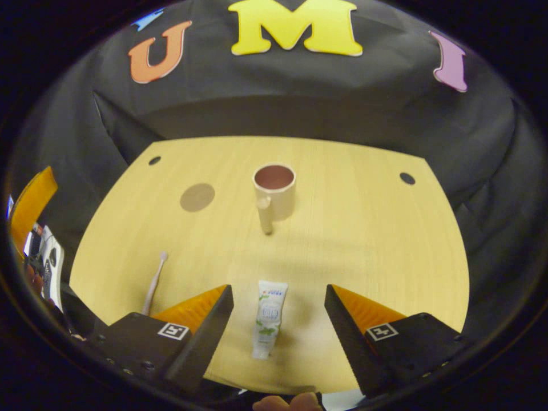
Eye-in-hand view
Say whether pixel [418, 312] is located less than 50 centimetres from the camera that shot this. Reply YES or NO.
YES

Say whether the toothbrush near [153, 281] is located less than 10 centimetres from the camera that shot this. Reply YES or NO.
NO

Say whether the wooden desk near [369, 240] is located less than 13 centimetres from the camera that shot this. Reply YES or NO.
NO

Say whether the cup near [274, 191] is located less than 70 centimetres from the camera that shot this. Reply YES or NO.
YES

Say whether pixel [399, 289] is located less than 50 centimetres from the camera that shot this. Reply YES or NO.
YES

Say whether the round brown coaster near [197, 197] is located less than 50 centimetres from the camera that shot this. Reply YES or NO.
YES

